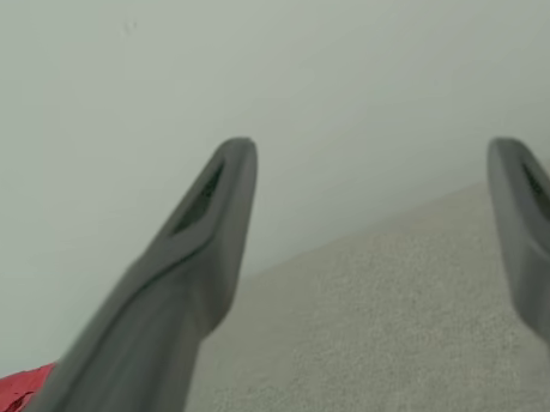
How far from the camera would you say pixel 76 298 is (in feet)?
2.99

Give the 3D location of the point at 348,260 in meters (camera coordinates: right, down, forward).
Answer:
(0.059, 0.043, 0.481)

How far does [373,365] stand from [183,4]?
0.43 m

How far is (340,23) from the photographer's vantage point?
1.885ft

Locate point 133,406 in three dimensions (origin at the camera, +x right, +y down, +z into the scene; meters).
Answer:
(-0.015, 0.022, 0.072)

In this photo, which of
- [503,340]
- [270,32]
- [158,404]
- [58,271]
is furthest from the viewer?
[58,271]

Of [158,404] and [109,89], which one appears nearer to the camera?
[158,404]

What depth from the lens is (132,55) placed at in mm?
664

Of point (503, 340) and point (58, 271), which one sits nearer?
point (503, 340)

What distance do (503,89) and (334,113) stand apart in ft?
0.60

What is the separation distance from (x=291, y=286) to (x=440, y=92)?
0.26 m

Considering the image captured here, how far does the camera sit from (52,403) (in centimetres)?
7.0

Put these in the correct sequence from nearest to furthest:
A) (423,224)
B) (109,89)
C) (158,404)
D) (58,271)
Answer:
(158,404) → (423,224) → (109,89) → (58,271)

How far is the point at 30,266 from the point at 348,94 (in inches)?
21.41

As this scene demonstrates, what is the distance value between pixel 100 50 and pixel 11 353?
0.58 meters

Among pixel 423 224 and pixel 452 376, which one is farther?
pixel 423 224

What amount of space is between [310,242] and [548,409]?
0.48 m

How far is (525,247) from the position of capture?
80 millimetres

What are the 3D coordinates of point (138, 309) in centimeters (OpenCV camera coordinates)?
(-1.7, 1.3, 8.0)

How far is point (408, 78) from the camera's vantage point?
23.05 inches

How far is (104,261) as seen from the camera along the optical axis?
0.85 metres

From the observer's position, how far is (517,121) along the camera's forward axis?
57.6 centimetres

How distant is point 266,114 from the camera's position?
65.6 cm
